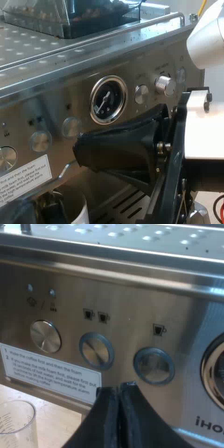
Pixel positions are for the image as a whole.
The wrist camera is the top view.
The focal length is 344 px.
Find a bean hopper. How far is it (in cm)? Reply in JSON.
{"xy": [67, 15], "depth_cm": 31.8}
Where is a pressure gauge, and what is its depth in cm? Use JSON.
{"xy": [108, 100], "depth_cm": 30.7}
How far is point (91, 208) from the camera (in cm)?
50.4
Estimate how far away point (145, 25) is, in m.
0.334
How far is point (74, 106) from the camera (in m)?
0.279
